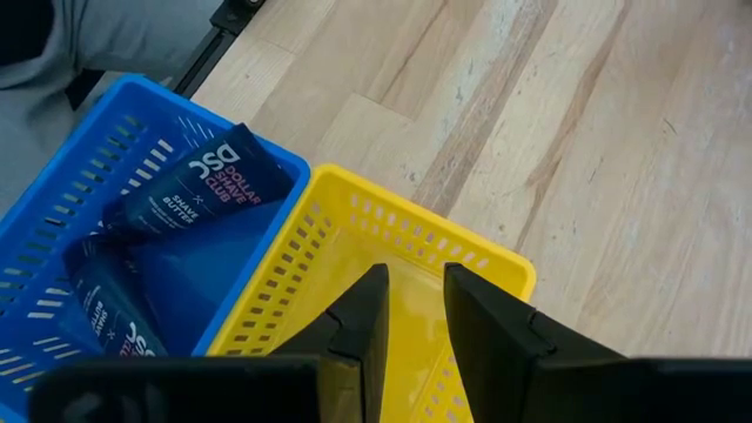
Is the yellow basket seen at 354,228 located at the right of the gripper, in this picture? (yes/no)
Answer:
No.
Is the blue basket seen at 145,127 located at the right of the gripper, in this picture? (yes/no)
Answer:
No.
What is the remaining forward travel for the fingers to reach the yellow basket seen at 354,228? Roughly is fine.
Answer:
11 cm from the fingertips.
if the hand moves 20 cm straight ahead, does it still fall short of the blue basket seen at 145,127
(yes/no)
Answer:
No.
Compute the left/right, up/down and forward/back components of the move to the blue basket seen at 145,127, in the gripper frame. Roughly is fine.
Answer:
You'd move 14 cm left, 3 cm up and 12 cm forward.
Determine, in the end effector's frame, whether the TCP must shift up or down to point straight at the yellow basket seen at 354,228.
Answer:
The gripper should go down.
